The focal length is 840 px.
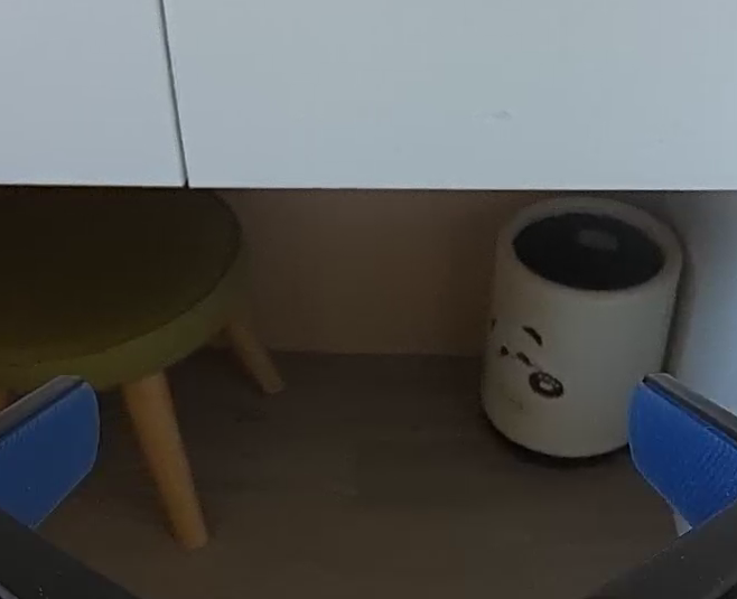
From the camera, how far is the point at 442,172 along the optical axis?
1.571 ft

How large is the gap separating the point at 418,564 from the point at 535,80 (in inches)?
28.48

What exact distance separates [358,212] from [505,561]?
50.7cm

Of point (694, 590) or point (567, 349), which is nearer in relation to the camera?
point (694, 590)

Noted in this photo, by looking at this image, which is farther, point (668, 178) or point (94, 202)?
point (94, 202)

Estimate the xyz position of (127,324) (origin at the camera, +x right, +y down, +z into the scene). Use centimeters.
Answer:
(-26.0, 3.0, 88.5)

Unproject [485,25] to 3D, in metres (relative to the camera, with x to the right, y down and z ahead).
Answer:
(0.062, -0.143, 0.421)

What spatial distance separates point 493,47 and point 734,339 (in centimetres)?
56.1

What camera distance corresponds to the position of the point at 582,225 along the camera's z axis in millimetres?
1097

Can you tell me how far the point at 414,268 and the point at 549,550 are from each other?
44.1cm

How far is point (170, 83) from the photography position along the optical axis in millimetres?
456

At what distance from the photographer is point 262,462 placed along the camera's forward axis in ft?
3.717

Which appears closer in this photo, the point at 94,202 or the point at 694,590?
the point at 694,590

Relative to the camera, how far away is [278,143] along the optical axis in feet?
1.555

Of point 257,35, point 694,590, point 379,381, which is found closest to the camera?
point 694,590

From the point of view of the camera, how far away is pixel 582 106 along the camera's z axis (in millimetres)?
447

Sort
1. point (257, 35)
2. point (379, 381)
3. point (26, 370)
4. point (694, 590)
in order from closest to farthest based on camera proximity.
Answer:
point (694, 590) < point (257, 35) < point (26, 370) < point (379, 381)

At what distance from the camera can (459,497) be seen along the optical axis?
3.565 feet

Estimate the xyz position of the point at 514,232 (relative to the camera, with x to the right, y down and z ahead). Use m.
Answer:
(0.184, -0.083, 1.048)

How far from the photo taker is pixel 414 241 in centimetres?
117.4

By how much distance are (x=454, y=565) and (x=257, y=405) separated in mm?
381

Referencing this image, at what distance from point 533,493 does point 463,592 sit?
0.180 metres

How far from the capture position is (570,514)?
1.054 m
